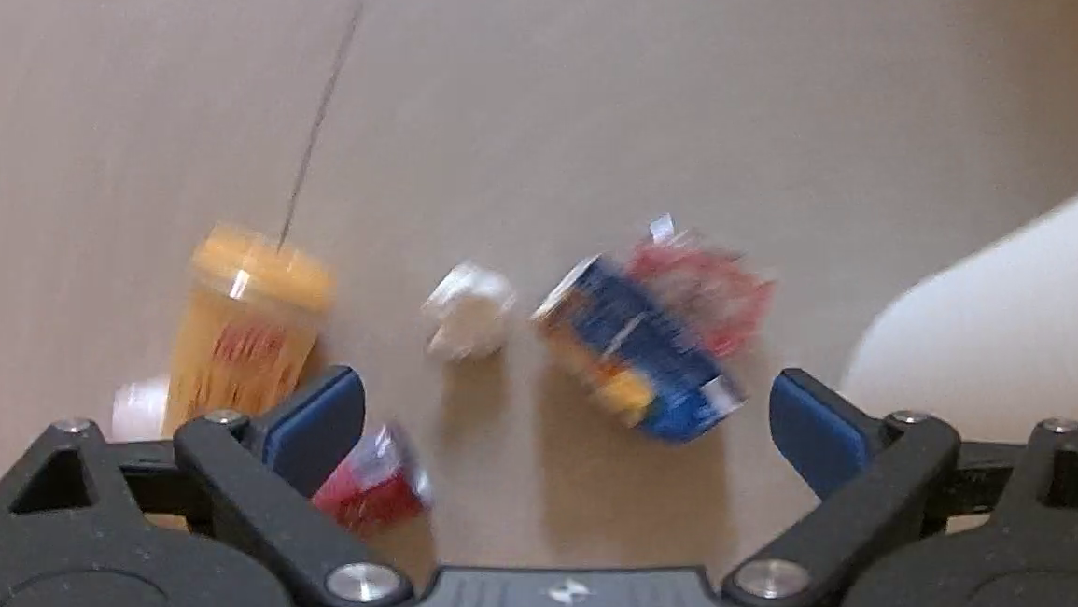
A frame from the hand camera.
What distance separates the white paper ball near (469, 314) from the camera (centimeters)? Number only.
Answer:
36.1
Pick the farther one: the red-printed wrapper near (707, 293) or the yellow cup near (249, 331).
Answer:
red-printed wrapper
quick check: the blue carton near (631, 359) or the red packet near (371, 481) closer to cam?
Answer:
red packet
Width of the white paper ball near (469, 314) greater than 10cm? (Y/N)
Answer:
N.
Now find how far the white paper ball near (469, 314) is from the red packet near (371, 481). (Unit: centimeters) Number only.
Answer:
10.5
